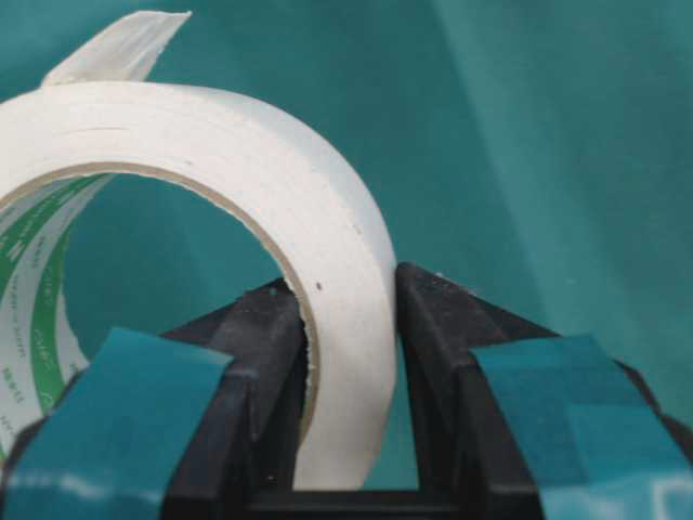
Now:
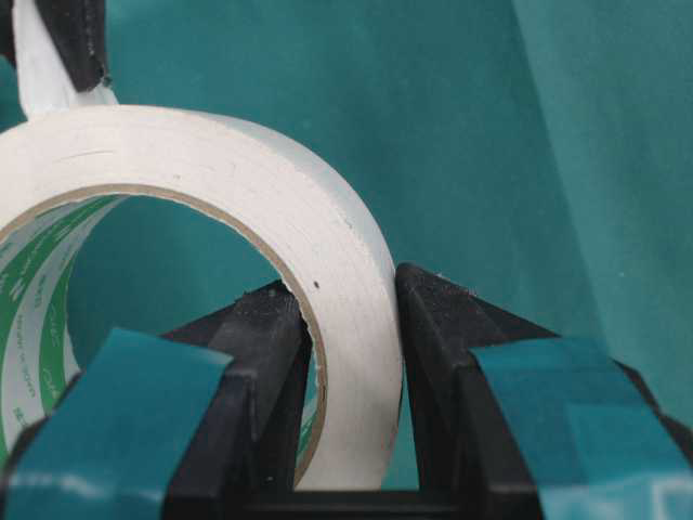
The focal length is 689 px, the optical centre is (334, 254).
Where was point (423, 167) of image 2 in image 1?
[357, 165]
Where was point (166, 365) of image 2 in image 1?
on the gripper
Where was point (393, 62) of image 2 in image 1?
[321, 60]
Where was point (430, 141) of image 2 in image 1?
[362, 138]
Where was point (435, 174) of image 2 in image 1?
[370, 172]
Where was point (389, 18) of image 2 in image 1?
[314, 16]
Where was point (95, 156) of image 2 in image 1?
moved
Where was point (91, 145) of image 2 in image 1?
moved
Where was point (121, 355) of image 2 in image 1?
on the gripper
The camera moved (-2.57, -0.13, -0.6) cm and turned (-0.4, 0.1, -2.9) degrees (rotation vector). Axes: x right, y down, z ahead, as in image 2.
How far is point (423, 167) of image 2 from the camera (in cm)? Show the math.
In image 1: (357, 165)
Lens distortion: small
Corrected for the turn = (357, 165) rotated by (0.4, -0.1, 2.9) degrees = (360, 161)
Disparity in x = 360 - 423 = -63 px
Pixels from centre = 360 - 334 = 26 px
Depth = (focal length × move right - pixels from centre × move ahead) / disparity = (689 × (-2.57) - 26 × (-0.6)) / (-63) = (-1770.73 - (-15.6)) / (-63) = -1755.13 / (-63) = 27.9 cm
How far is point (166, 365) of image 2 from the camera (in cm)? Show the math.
In image 1: it moves with the camera, so can't triangulate
Depth by eye ≈ 8.4 cm
